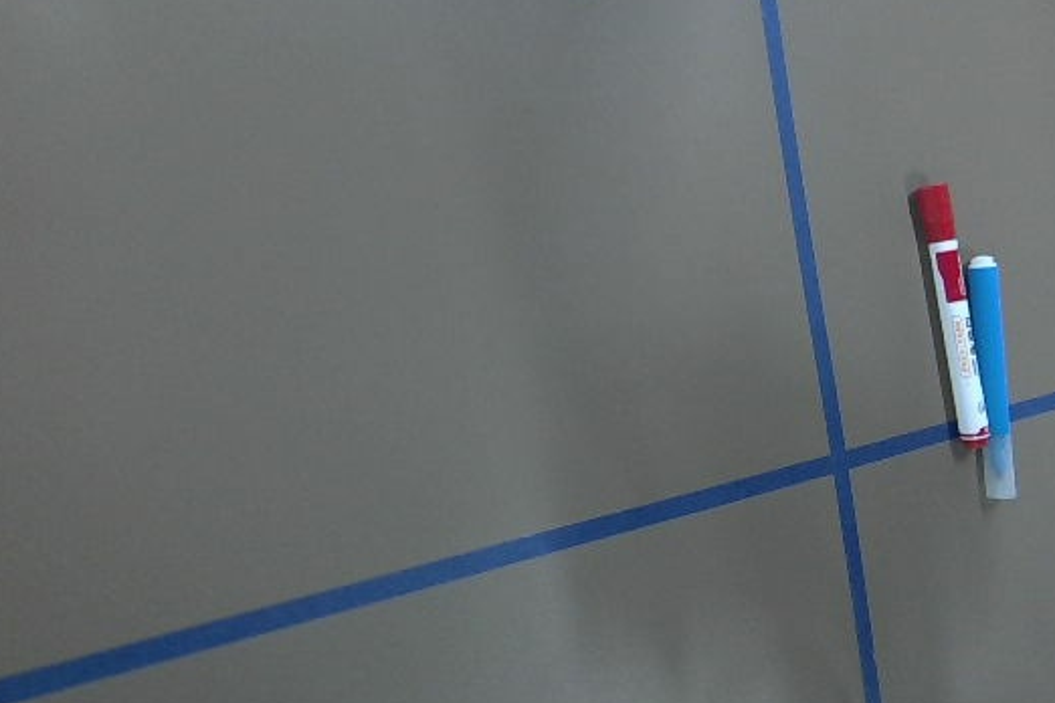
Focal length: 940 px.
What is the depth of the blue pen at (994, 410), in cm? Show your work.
Real size ≈ 13.3 cm
Edge pixels: (982, 257), (1001, 498)
Size in the image = √((1001 − 982)² + (498 − 257)²) = 242 px
Distance = focal length × real size / size in the image = 940 × 13.3 / 242 = 51.7 cm
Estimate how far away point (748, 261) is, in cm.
46.5
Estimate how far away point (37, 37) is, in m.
0.34
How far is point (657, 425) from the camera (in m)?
0.44
